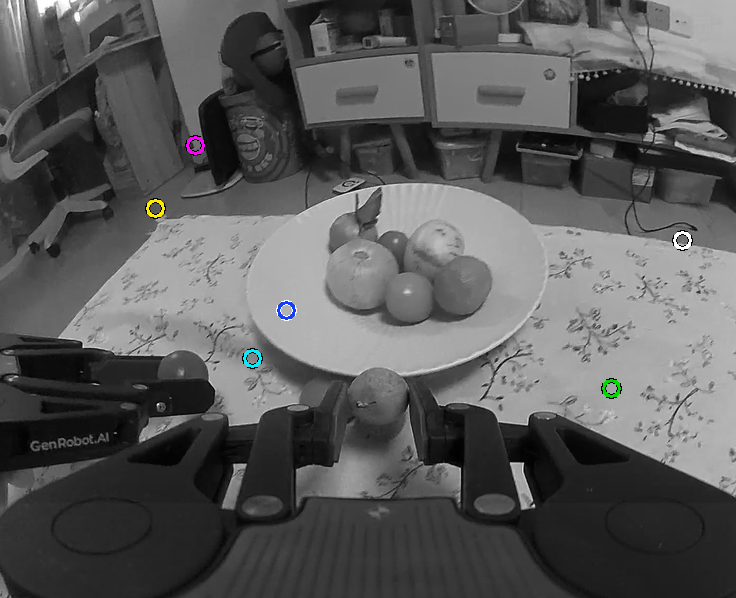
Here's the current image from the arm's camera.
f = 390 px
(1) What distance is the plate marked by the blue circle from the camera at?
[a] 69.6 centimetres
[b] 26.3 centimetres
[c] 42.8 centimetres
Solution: b
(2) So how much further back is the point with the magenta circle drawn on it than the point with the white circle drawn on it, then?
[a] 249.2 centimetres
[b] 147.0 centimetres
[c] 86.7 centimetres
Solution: c
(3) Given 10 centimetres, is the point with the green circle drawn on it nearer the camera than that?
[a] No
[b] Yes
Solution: a
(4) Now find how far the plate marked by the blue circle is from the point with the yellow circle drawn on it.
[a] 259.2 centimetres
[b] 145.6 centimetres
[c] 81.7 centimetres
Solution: b
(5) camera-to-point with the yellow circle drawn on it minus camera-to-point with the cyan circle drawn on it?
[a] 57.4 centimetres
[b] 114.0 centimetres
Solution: b
